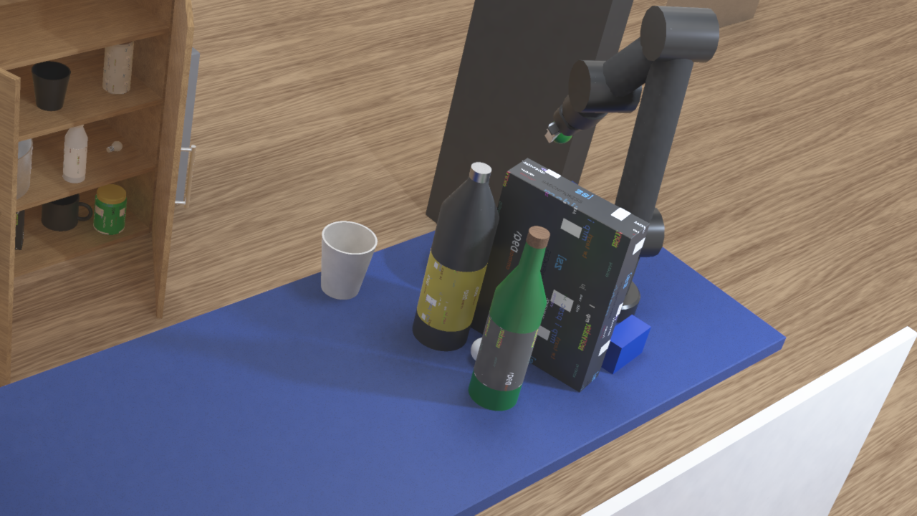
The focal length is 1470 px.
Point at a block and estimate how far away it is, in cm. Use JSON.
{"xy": [625, 343], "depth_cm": 228.1}
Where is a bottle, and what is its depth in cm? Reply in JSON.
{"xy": [457, 263], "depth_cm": 216.4}
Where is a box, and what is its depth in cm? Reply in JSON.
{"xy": [569, 268], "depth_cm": 216.2}
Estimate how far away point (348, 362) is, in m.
2.195
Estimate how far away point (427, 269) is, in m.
2.215
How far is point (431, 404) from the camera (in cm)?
215.7
